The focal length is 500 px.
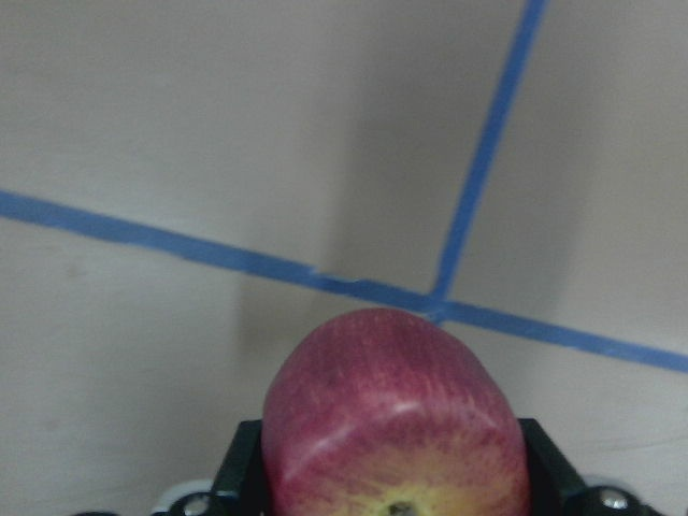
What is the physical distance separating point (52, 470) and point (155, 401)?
0.06m

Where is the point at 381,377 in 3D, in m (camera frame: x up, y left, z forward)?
(-0.029, -0.008, 0.122)

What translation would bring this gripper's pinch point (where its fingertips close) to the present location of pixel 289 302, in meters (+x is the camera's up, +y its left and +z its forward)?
(0.036, 0.042, 0.096)

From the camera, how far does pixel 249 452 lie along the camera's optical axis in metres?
0.13

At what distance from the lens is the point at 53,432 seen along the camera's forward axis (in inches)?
9.26

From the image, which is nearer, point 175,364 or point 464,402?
point 464,402

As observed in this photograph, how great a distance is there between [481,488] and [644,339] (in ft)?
0.85

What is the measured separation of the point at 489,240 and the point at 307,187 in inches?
4.23

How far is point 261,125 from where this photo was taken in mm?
242

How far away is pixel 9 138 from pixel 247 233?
0.11 m

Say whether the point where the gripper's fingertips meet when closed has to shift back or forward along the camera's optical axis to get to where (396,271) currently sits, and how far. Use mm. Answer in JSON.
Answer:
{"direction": "forward", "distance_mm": 108}

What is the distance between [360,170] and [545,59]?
125 millimetres

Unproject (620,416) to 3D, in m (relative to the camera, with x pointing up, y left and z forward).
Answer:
(-0.102, -0.179, 0.325)

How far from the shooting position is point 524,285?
290 millimetres

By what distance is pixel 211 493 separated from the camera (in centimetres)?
11.3

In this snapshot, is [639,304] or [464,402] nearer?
[464,402]

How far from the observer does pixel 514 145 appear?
279mm

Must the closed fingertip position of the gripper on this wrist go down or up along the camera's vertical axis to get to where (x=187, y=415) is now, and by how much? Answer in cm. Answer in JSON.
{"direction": "down", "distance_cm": 2.1}

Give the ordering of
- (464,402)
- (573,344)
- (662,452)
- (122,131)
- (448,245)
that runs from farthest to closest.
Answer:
(662,452), (573,344), (448,245), (122,131), (464,402)

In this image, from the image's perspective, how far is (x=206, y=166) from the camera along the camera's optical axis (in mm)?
238

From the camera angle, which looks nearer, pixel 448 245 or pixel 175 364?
pixel 175 364

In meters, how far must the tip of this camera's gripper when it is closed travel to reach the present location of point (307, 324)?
0.11

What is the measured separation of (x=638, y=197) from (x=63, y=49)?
1.050 feet

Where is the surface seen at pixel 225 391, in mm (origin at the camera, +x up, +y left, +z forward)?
(-67, 62, 254)

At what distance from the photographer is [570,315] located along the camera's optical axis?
0.30 meters

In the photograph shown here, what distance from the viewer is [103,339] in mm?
236

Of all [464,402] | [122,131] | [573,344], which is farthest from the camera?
[573,344]
